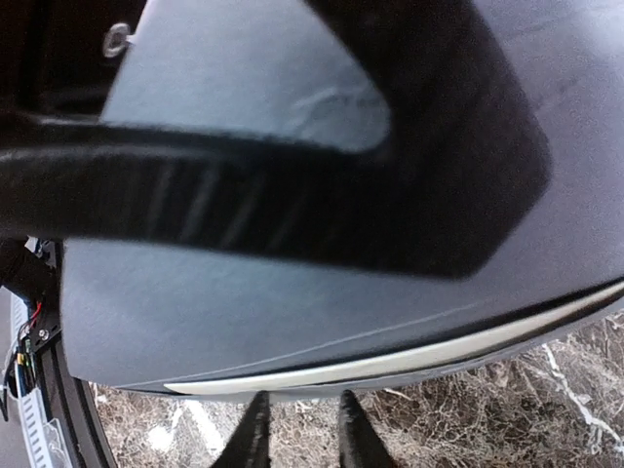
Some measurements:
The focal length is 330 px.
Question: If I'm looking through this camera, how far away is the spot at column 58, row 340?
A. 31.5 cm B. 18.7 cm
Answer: A.

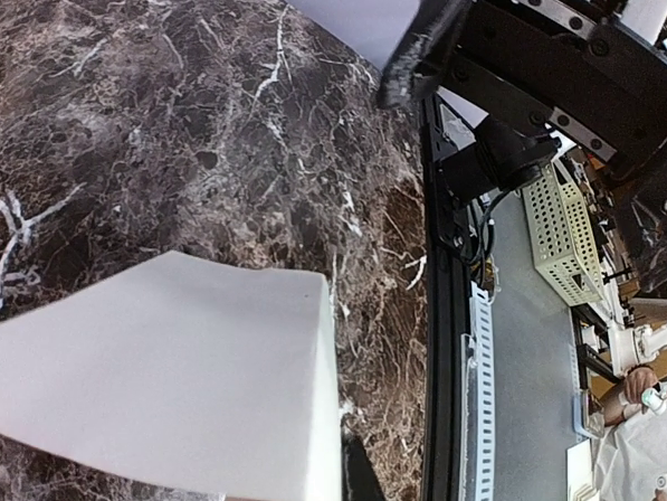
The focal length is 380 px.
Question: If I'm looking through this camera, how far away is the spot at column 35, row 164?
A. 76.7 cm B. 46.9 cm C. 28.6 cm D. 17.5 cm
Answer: D.

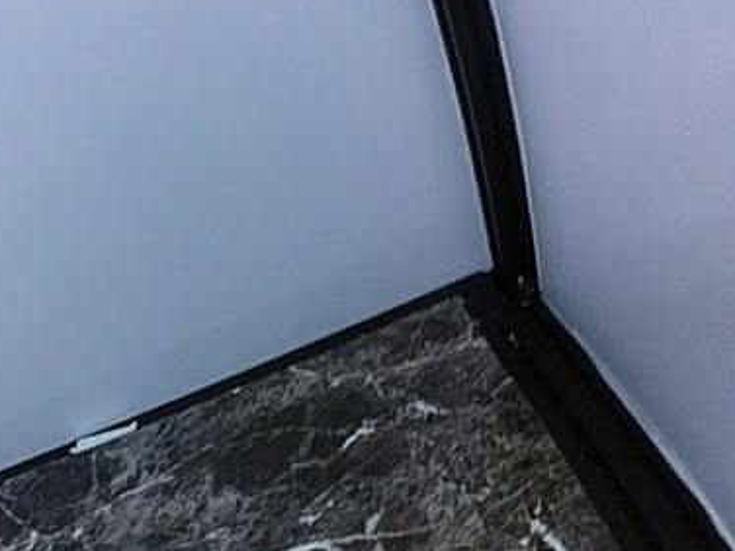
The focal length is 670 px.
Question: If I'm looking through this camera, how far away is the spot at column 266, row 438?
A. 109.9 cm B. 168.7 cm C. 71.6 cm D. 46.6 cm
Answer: D.

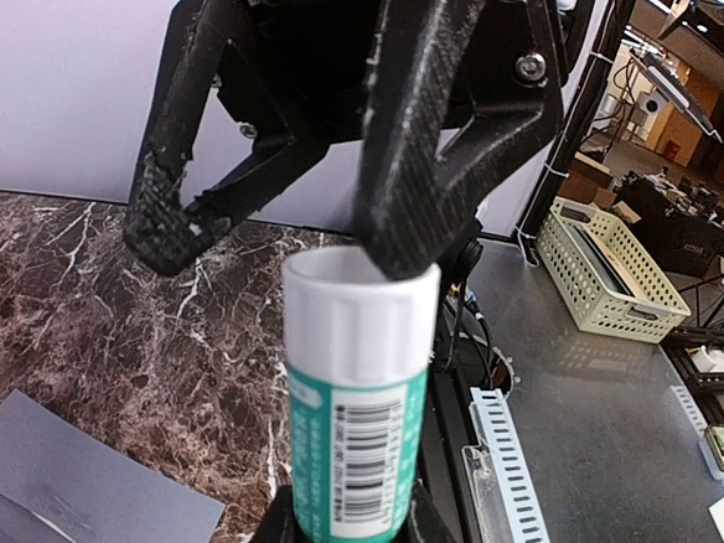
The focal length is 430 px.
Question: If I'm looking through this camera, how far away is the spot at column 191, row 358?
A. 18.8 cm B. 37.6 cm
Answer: B.

